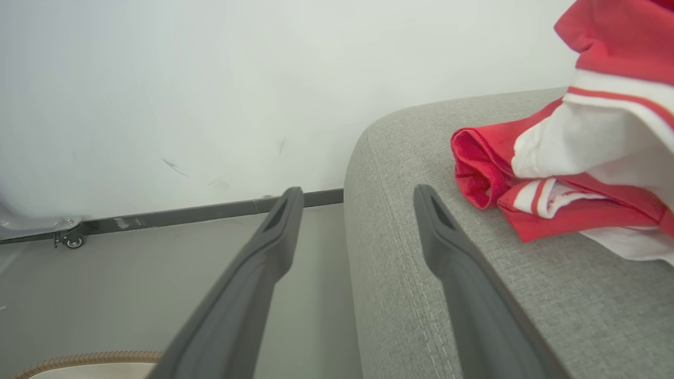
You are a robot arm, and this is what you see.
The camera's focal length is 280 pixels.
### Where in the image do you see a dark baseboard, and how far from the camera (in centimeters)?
column 207, row 209, 75.8 cm

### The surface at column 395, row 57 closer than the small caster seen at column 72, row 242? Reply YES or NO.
YES.

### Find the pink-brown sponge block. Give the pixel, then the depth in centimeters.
This image doesn't seem to have a pink-brown sponge block in it.

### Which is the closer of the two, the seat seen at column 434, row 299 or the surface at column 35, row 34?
The seat seen at column 434, row 299.

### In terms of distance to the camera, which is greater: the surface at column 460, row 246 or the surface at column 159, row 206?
The surface at column 159, row 206.

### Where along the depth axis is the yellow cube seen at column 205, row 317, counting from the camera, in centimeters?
This photo doesn't show any yellow cube.

